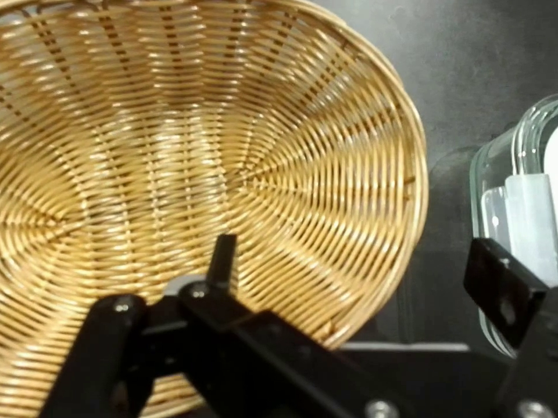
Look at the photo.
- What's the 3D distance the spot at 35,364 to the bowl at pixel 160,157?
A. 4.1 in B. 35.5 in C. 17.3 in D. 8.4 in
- A
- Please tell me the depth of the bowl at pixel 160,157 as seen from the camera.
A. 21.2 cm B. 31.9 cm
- A
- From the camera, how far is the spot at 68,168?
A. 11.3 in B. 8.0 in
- B
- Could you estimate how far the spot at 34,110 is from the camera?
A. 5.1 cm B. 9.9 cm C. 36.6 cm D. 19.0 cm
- D
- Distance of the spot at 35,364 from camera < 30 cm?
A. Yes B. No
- A
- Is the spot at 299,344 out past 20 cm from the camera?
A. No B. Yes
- A
